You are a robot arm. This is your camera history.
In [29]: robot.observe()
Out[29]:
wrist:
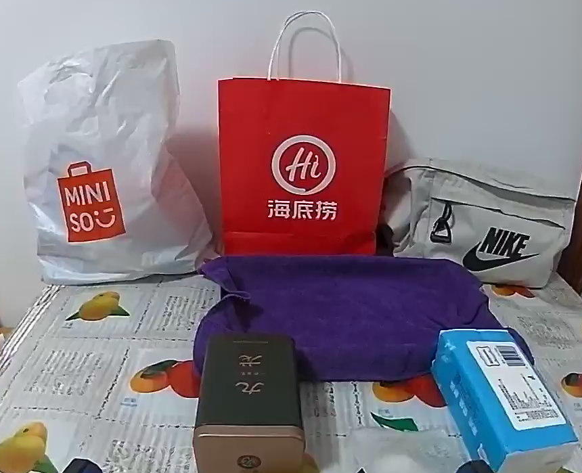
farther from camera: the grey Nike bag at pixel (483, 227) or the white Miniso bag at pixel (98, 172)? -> the grey Nike bag
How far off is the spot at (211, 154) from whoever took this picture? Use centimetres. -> 67.3 cm
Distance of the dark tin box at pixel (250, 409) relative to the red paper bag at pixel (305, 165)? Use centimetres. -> 36.7 cm
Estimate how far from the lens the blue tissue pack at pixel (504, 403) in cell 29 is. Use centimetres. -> 30.0 cm
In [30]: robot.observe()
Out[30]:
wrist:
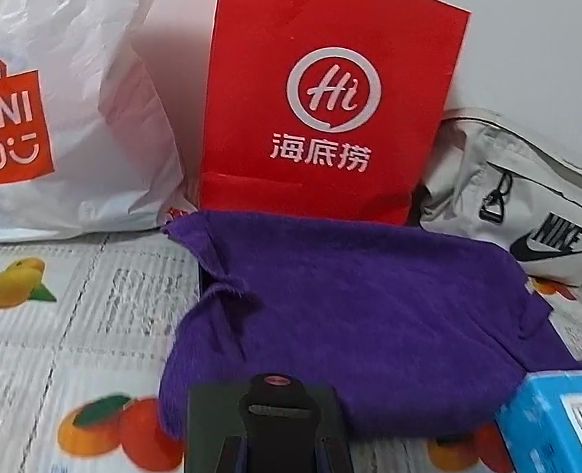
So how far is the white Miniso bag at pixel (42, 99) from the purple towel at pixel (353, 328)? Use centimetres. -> 30.3 cm
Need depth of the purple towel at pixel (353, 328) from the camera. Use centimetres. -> 32.7 cm
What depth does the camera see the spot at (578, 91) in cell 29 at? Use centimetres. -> 66.1 cm
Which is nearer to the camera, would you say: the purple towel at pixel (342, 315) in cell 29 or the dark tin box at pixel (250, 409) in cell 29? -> the dark tin box
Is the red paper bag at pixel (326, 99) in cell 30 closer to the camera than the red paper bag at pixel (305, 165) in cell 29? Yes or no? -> yes
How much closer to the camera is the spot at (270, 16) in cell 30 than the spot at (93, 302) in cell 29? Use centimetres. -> 17.5 cm
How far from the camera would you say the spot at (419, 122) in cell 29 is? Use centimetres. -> 68.1 cm
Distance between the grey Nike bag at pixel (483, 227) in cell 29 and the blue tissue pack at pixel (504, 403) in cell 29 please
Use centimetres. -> 35.0 cm
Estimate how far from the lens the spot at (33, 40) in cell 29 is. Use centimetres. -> 55.9 cm
